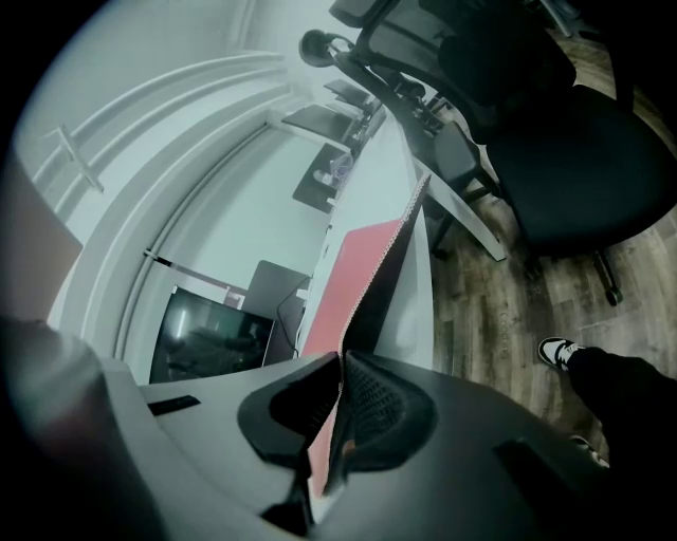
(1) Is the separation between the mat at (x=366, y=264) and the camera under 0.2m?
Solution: Nope.
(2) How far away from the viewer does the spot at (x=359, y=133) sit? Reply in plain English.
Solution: In this image, the depth of the spot at (x=359, y=133) is roughly 0.919m.
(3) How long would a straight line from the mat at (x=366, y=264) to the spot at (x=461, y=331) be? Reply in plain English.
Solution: The vector from the mat at (x=366, y=264) to the spot at (x=461, y=331) has a length of 0.799m.
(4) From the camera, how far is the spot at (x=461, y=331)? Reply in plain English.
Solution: The z-distance from the camera to the spot at (x=461, y=331) is 0.719m.
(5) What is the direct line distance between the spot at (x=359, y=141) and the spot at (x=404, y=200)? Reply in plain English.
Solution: The direct distance between the spot at (x=359, y=141) and the spot at (x=404, y=200) works out to 0.996m.
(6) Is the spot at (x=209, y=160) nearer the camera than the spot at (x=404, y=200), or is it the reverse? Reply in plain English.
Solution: Comparing the spot at (x=209, y=160) and the spot at (x=404, y=200), the smaller distance from the camera belongs to the spot at (x=404, y=200).
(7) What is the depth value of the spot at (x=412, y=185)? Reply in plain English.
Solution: Relative to the camera, the spot at (x=412, y=185) sits at a depth of 0.238m.
